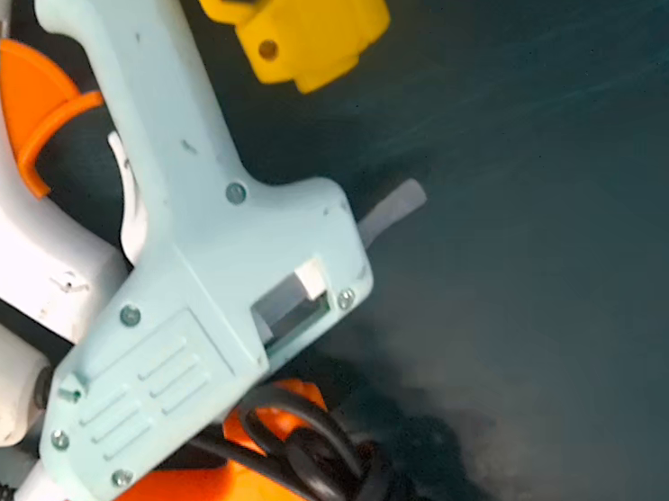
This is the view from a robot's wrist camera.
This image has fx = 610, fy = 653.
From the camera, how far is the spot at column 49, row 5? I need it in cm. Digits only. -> 14.7
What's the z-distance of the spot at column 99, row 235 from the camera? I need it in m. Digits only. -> 0.179
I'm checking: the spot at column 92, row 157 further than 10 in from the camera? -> No.
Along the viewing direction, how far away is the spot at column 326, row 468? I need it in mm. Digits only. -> 160
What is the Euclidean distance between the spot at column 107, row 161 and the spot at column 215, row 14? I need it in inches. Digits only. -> 2.2
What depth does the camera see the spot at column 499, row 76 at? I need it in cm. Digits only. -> 17.5
